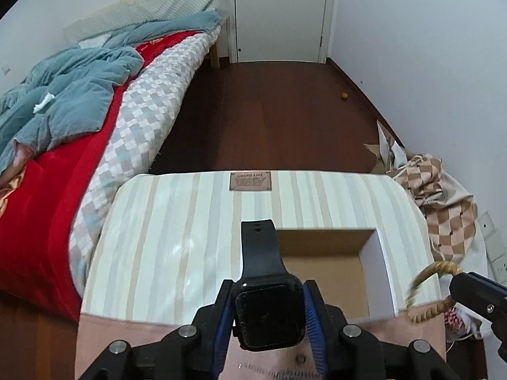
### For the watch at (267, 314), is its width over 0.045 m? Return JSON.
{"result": false}

